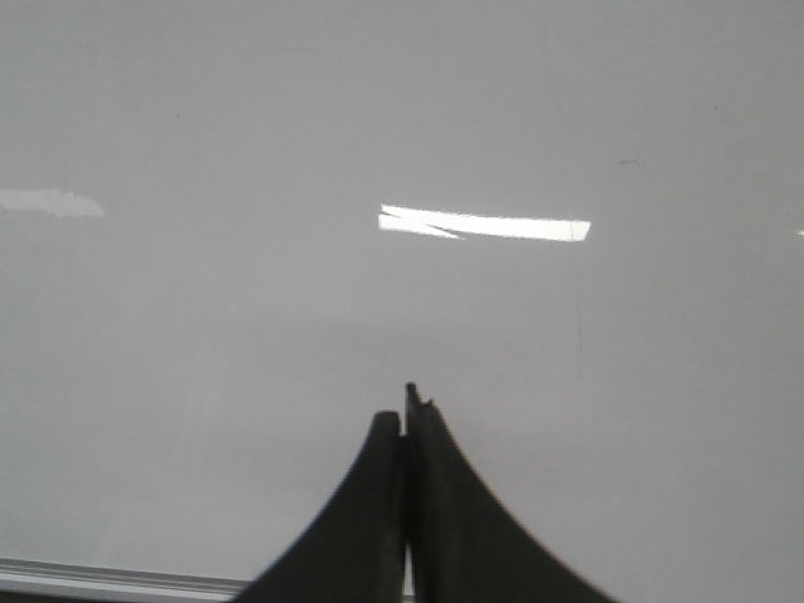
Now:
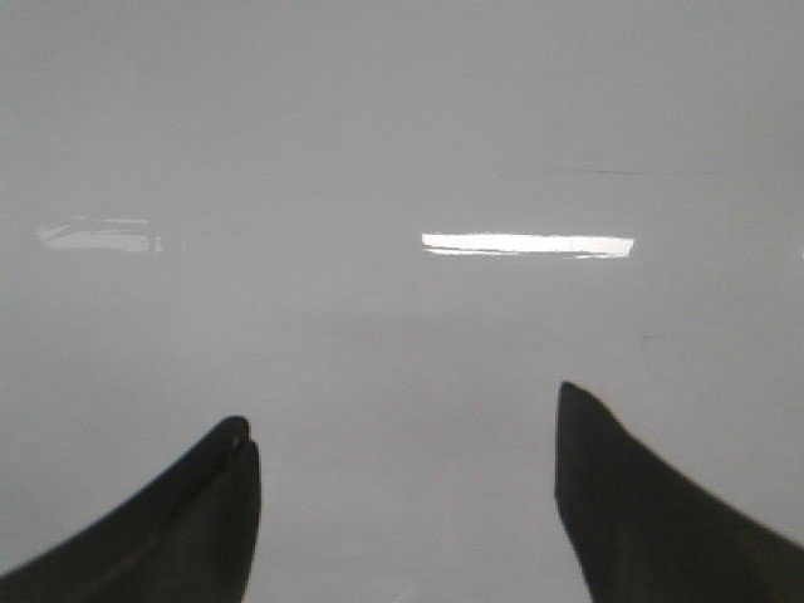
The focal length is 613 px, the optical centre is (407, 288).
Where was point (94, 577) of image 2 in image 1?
on the gripper
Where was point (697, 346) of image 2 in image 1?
[661, 168]
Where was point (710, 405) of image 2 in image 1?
[672, 231]
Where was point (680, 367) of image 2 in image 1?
[641, 191]
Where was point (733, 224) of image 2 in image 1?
[705, 38]
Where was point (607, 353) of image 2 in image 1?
[563, 175]
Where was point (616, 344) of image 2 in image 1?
[573, 166]
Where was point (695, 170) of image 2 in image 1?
out of view
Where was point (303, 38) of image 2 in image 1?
out of view
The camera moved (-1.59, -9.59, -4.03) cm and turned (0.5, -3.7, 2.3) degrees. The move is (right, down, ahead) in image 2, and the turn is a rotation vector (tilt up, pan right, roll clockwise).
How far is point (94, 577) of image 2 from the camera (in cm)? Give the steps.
Match in image 1: it moves with the camera, so can't triangulate
Depth by eye ≈ 6.7 cm
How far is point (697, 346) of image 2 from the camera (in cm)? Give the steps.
Match in image 1: (661, 168)
Lens distortion: small
Corrected for the turn = (661, 168) rotated by (-0.5, 3.7, -2.3) degrees = (703, 159)
Shift in y = 159 - 346 = -187 px
Pixels from centre = 159 - 288 = -129 px
Depth = (focal length * move down - pixels from centre * move ahead) / shift = (613 * (-9.59) - (-129) * (-4.03)) / (-187) = (-5878.67 - 519.87) / (-187) = -6398.54 / (-187) = 34.2 cm
